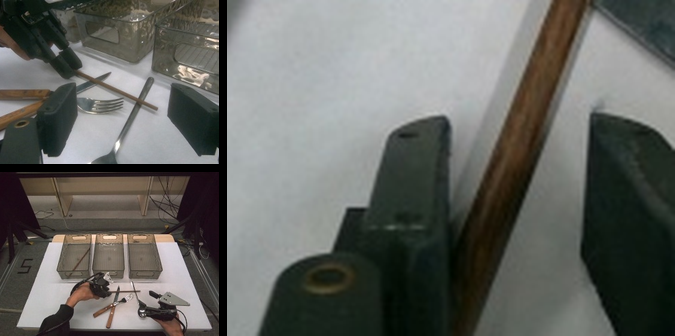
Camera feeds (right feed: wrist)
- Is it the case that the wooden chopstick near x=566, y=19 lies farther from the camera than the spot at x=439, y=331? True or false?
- True.
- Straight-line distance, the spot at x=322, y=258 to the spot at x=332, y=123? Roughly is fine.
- 2 inches.
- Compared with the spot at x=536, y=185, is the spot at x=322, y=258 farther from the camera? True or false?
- False.
